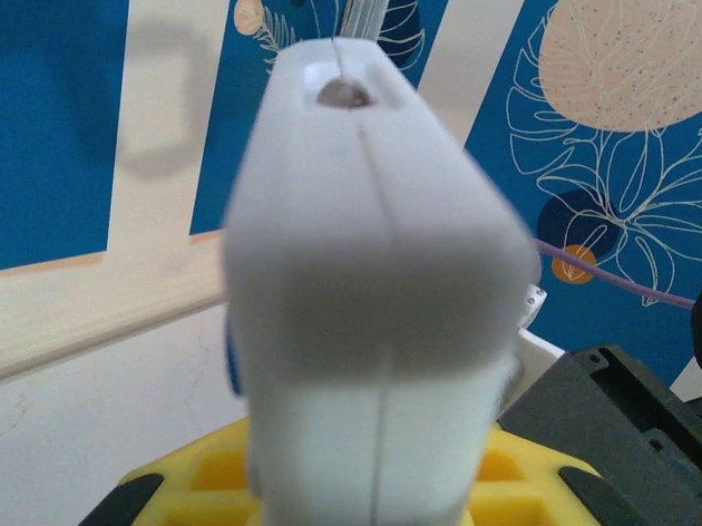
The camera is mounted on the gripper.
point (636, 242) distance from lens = 0.604 m.
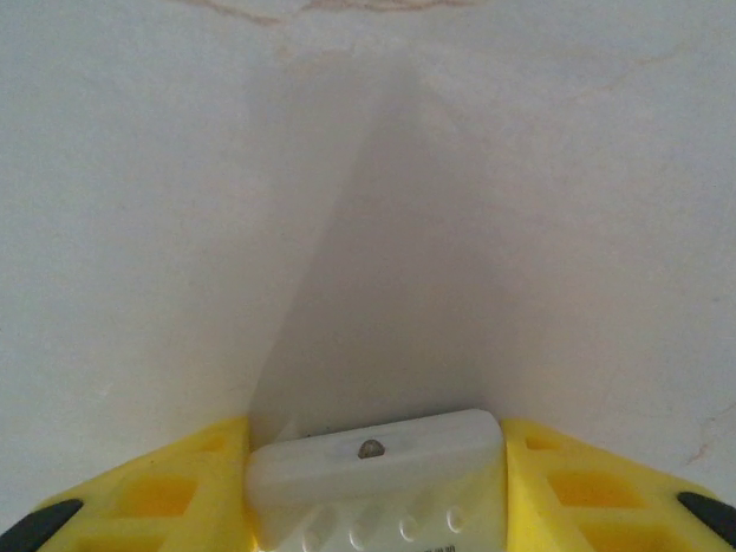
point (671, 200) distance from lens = 0.084 m.
